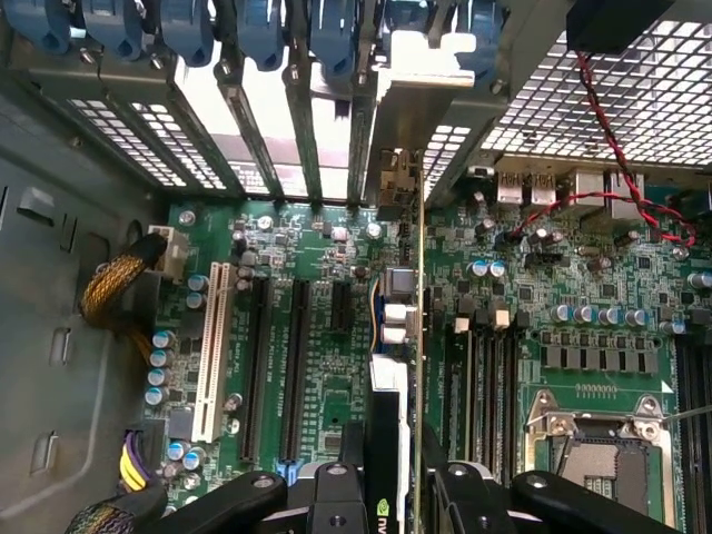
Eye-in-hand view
- Find the gpu and give the pixel.
= x=385, y=439
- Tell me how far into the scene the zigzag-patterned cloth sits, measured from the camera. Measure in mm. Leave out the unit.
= Not in frame
- processor socket visible?
= Yes
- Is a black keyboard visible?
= No
